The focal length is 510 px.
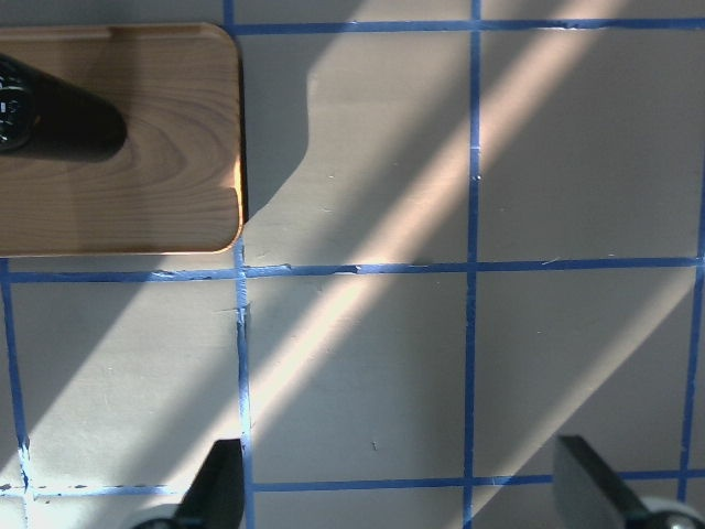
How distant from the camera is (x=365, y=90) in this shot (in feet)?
1.67

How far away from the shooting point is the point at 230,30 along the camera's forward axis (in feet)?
1.64

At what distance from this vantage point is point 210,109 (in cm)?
50.4

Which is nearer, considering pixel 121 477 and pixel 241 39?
pixel 241 39

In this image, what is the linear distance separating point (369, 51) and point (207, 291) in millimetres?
294

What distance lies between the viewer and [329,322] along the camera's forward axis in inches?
21.22

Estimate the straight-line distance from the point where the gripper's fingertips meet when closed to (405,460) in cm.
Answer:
43.2

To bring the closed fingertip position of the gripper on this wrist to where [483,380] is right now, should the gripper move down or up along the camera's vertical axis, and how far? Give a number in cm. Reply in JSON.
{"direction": "down", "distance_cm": 6.8}

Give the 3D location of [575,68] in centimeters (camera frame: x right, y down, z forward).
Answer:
(21.8, -19.4, 50.8)

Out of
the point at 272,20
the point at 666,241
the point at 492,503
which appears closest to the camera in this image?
the point at 272,20

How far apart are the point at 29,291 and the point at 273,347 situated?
0.26 metres

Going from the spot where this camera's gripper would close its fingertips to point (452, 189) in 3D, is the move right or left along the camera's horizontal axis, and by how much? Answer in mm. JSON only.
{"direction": "right", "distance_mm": 85}

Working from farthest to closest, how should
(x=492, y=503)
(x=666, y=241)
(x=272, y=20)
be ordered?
(x=492, y=503) → (x=666, y=241) → (x=272, y=20)

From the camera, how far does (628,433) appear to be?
0.56 m

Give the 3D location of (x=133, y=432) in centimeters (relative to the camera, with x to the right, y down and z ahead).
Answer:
(-24.3, 18.4, 55.3)

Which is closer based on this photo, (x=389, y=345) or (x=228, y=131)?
(x=228, y=131)

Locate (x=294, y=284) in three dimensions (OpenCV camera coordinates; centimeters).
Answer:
(-6.6, 2.2, 53.3)

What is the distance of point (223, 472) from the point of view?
126 mm

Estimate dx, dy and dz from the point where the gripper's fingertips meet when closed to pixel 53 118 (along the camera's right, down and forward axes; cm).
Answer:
(-24.5, -16.9, 22.8)

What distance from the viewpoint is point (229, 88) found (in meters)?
0.50

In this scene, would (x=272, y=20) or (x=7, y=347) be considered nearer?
(x=272, y=20)

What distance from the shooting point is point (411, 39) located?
50.2 cm

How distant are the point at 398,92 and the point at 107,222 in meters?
0.32

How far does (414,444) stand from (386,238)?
0.751ft

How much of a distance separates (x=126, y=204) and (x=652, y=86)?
0.55 meters

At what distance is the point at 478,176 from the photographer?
0.52 m

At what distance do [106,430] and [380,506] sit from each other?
0.31 metres
